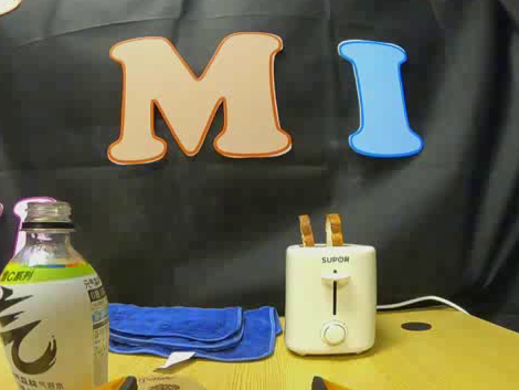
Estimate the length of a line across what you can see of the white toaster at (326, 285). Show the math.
Physical size ≈ 12.9 cm
Edges: (285, 285), (377, 285)
Size in pixels = 377 - 285 = 92 px
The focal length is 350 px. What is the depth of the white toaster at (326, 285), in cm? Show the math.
Distance from the camera = focal length × physical size / size in pixels = 350 × 12.9 / 92 = 49.1 cm
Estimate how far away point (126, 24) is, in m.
0.680
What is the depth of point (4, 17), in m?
0.658
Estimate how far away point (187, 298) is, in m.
0.711
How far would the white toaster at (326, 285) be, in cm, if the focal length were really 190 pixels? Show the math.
Distance from the camera = focal length × physical size / size in pixels = 190 × 12.9 / 92 = 26.6 cm
